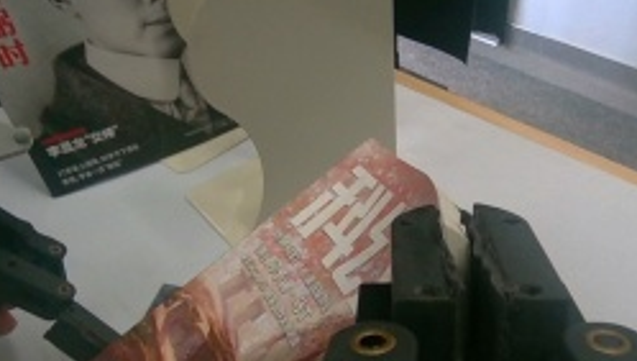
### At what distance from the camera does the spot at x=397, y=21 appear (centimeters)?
Around 164.8cm

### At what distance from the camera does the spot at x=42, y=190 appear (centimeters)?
Around 45.4cm

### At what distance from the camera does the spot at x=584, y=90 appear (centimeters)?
Around 169.6cm

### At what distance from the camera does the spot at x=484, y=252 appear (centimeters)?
Around 8.8cm

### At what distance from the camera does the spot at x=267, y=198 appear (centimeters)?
Around 36.2cm

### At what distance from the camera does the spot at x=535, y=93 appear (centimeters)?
Around 171.8cm

